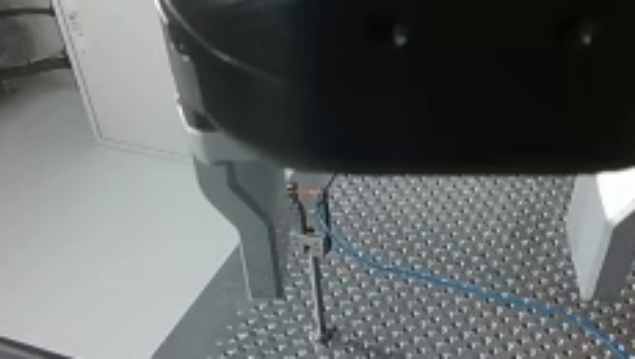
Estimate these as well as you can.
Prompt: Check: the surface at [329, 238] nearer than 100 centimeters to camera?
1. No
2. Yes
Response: 2

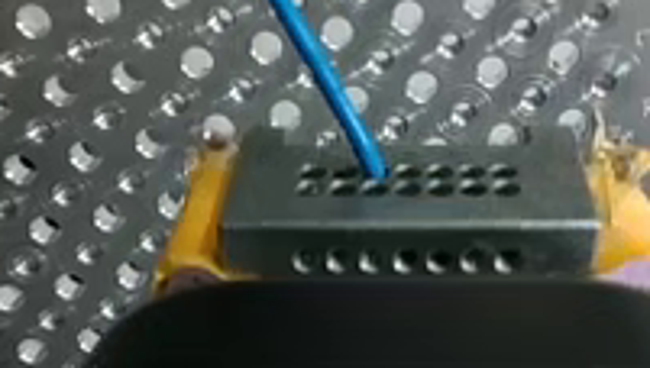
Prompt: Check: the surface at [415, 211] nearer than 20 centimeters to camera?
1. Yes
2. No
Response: 1

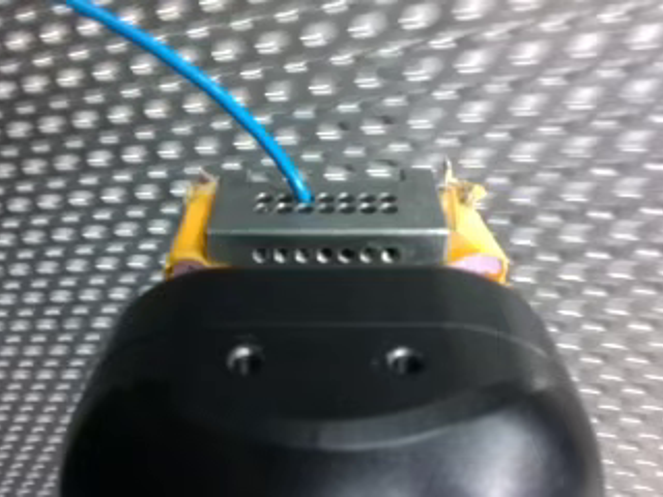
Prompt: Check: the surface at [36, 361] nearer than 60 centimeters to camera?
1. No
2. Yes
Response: 2

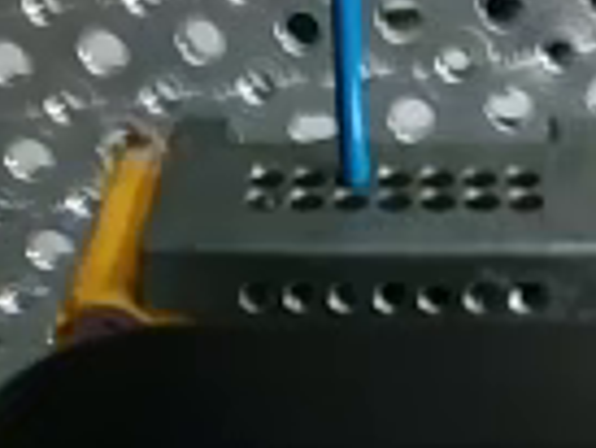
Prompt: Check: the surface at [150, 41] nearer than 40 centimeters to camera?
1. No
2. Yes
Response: 2

